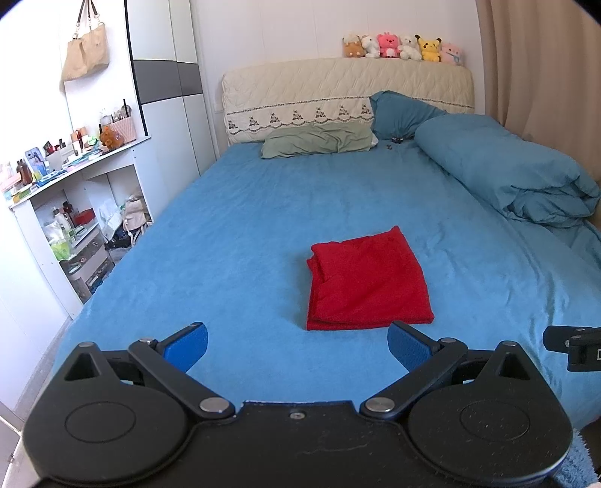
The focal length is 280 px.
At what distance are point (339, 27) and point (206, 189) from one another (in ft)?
4.764

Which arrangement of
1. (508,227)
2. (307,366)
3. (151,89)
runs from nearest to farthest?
(307,366) < (508,227) < (151,89)

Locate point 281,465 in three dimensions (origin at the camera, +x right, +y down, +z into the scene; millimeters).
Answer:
(-3, 39, 43)

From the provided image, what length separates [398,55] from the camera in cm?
138.7

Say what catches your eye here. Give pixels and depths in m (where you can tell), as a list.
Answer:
- hanging bag (85, 49)
- folded red cloth (366, 282): 0.520 m

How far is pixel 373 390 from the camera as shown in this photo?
348mm

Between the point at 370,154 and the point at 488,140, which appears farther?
the point at 370,154

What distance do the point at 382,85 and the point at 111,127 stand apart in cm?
157.8

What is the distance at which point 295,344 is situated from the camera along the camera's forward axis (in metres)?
0.436

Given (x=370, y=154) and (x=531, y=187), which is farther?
(x=370, y=154)

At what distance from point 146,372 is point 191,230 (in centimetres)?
81.4

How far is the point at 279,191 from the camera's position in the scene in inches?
39.78

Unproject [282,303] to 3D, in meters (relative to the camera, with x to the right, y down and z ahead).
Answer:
(-0.030, 0.079, 0.520)

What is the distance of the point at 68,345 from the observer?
451mm

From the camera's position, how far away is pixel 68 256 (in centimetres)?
87.7

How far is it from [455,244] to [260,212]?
0.583 metres

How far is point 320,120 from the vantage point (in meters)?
1.640

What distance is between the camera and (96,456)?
3.5 centimetres
